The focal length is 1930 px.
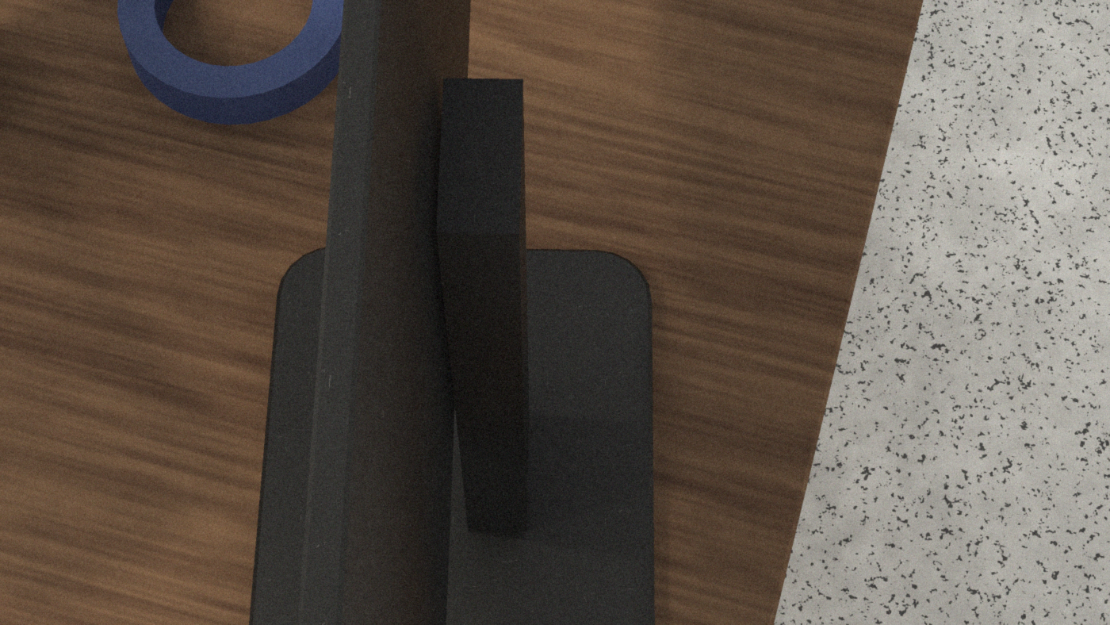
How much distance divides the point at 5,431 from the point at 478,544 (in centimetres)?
21.8

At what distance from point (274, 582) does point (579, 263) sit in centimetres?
19.9

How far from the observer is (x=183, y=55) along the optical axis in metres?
0.91

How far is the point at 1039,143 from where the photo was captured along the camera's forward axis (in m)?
1.78

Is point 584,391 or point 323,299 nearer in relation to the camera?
point 323,299

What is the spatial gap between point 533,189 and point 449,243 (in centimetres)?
32.4

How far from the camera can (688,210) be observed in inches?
35.56

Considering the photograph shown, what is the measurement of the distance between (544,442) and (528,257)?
0.09 m

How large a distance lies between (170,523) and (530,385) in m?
0.17

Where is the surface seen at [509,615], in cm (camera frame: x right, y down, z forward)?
(-1.9, 12.7, 80.7)

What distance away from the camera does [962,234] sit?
5.716ft

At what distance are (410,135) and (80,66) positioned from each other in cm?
48.9

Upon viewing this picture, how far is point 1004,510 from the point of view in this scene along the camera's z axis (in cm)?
162.8

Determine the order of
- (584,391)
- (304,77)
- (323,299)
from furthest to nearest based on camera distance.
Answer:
(304,77) > (584,391) > (323,299)

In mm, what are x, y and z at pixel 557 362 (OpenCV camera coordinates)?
(1, 22, 858)

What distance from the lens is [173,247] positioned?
0.89 m

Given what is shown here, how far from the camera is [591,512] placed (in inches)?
32.58

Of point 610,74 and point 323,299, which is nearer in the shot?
point 323,299

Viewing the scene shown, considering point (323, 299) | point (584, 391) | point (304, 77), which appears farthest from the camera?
point (304, 77)

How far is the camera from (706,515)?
0.84m

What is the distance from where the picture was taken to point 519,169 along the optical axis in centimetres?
59.0

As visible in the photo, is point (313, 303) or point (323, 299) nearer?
point (323, 299)

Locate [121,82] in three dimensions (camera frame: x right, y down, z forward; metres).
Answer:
(-0.210, -0.111, 0.932)
